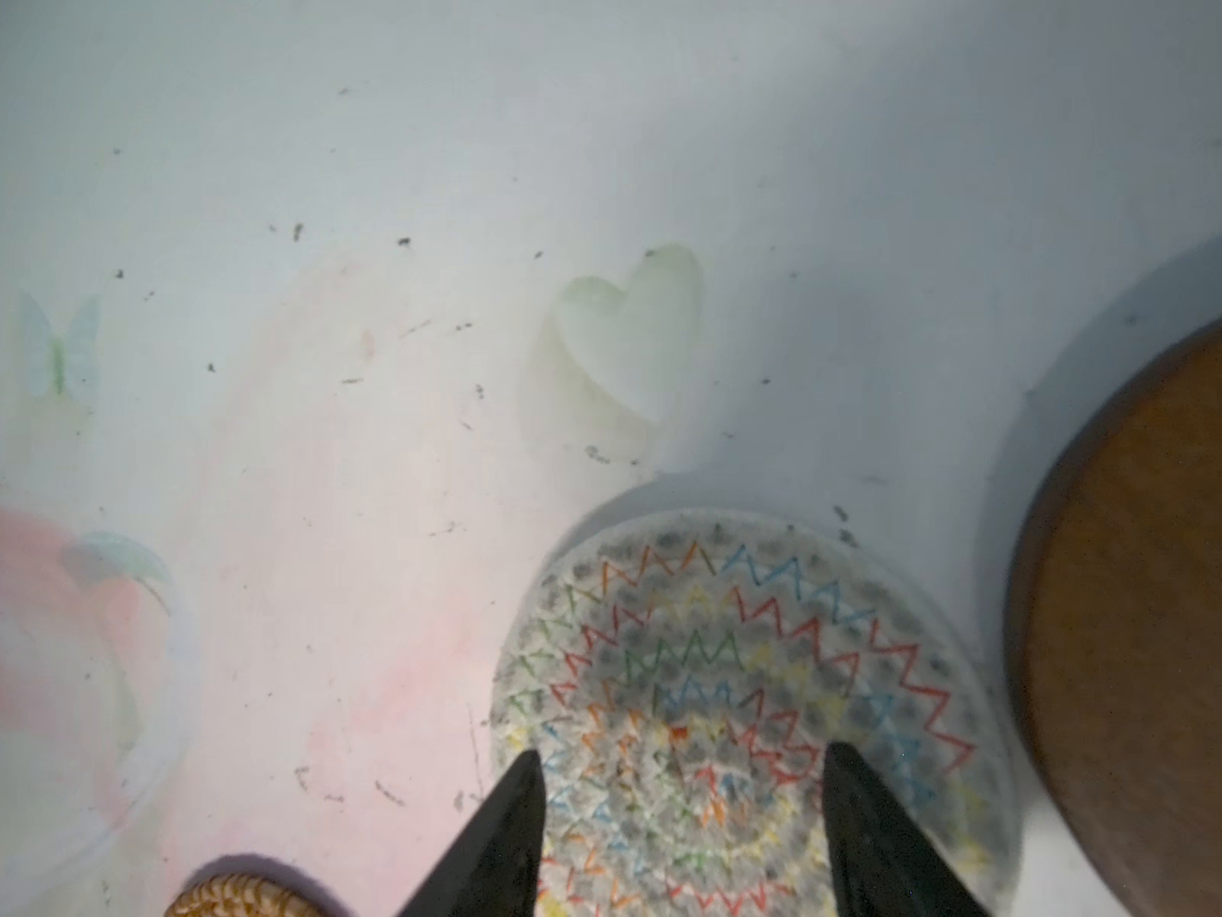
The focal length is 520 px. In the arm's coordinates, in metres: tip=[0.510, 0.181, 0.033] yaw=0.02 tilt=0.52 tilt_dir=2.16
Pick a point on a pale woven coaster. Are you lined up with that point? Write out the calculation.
Pale woven coaster: pixel (725, 698)
Going straight down, the gripper lands at: (694, 732)
Error right in the picture ≈ 0.006 m
Error up in the picture ≈ 0.008 m
Picture right, in the arm's axes = (cos(yaw), sin(yaw)) = (cos(0.02), sin(0.02)) = (1.000, 0.020)
Picture up, in the arm's axes = (-sin(yaw), cos(yaw)) = (-0.020, 1.000)
Move = error right × picture right + error up × picture up = 0.006 × (1.000, 0.020) + 0.008 × (-0.020, 1.000) = (0.006, 0.008) m
Target = tip + move = (0.510, 0.181) + (0.006, 0.008) = (0.516, 0.189) m
Length of the move = √(0.006² + 0.008²) = 0.010 m
Lined up (within 0.02 m)? 0.010 < 0.02, so yes
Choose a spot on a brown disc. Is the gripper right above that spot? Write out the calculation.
Brown disc: pixel (1218, 594)
Going straight down, the gripper lands at: (694, 732)
Error right in the picture ≈ 0.083 m
Error up in the picture ≈ 0.034 m
Picture right, in the arm's axes = (cos(yaw), sin(yaw)) = (cos(0.02), sin(0.02)) = (1.000, 0.020)
Picture up, in the arm's axes = (-sin(yaw), cos(yaw)) = (-0.020, 1.000)
Move = error right × picture right + error up × picture up = 0.083 × (1.000, 0.020) + 0.034 × (-0.020, 1.000) = (0.082, 0.036) m
Target = tip + move = (0.510, 0.181) + (0.082, 0.036) = (0.592, 0.217) m
Length of the move = √(0.082² + 0.036²) = 0.090 m
Lined up (within 0.02 m)? 0.090 ≥ 0.02, so no
